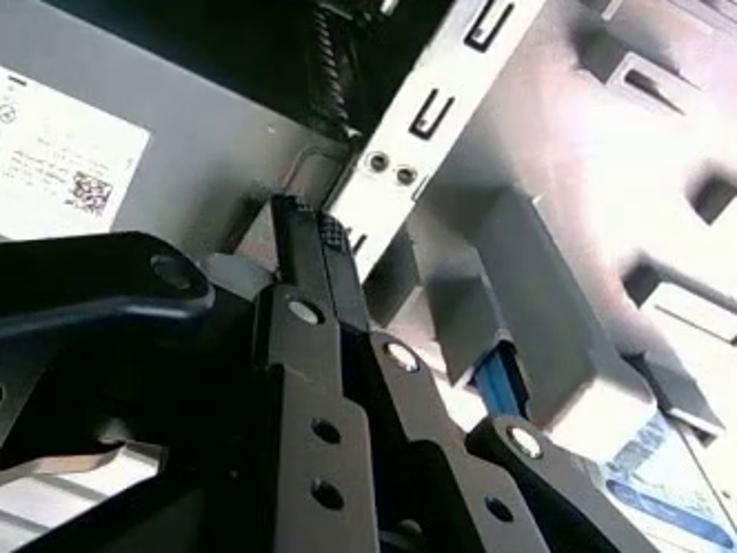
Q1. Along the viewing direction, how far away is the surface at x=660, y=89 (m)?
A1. 0.37 m

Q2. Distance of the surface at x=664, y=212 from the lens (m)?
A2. 0.41 m

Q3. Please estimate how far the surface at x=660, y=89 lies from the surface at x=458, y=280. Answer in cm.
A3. 11 cm

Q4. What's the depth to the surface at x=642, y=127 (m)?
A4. 0.39 m

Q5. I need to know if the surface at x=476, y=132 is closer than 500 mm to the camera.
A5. yes

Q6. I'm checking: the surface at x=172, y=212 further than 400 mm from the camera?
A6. no

